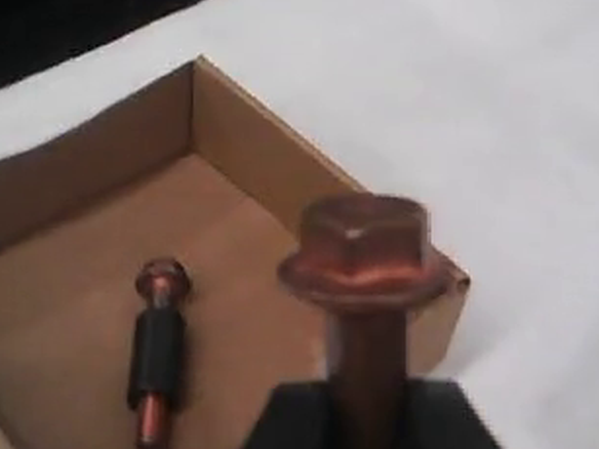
Operator: Which one's further back, point [330, 243] or the box at [22, 178]? Tell me briefly.
Robot: It would be the box at [22, 178].
Operator: Depth of the bolt at [361, 330] from the viewer? Give it in cm. Roughly is fine. Tell me briefly.
Robot: Approximately 10 centimeters.
Operator: depth from camera for point [449, 12]
Give it in cm. Roughly is fine. Tell me briefly.
Robot: About 49 centimeters.
Operator: In this picture, how far from the camera is point [26, 385]? Give it in cm. Roughly is fine. Tell me briefly.
Robot: Roughly 34 centimeters.
Operator: If you measured straight from point [449, 12] to the bolt at [361, 330] with a ruler, what would you get? Give it in cm. Roughly is fine. Tell me briefly.
Robot: Looks like 41 centimeters.
Operator: i need the depth for point [393, 280]
Give it in cm. Roughly is fine. Tell me briefly.
Robot: Its depth is about 10 centimeters.
Operator: Is point [317, 287] more than 5 centimeters from where the picture was taken? True or false?
Robot: True
Operator: From this vantage point, how far off is point [47, 317]? Give it in cm. Roughly is fine. Tell me briefly.
Robot: Around 36 centimeters.
